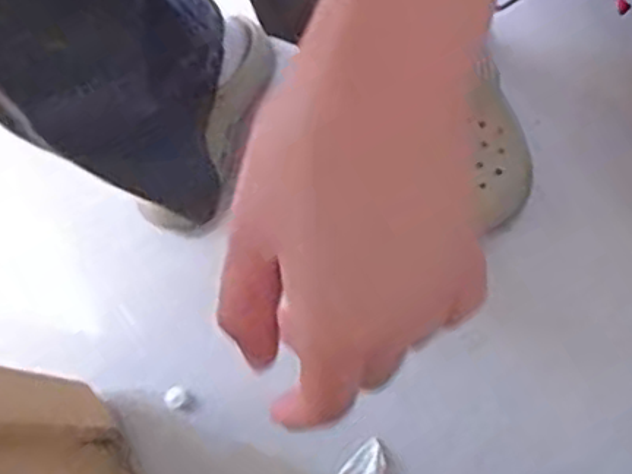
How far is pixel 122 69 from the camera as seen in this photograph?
1.970ft

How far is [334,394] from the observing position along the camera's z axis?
0.267 metres

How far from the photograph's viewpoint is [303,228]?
0.230m

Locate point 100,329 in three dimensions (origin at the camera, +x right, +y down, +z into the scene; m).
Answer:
(-0.395, 0.174, 1.750)

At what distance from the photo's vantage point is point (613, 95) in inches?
30.27

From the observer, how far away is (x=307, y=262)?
233mm

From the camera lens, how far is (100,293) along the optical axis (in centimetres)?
175.2

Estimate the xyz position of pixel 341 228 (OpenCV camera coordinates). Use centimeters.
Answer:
(0.7, -0.2, 22.4)

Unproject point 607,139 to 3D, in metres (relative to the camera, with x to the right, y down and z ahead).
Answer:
(0.283, -0.095, 0.777)

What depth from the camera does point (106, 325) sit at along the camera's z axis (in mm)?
1756

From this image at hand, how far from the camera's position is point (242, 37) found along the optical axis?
89.2cm

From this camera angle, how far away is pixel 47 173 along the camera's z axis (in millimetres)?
1775
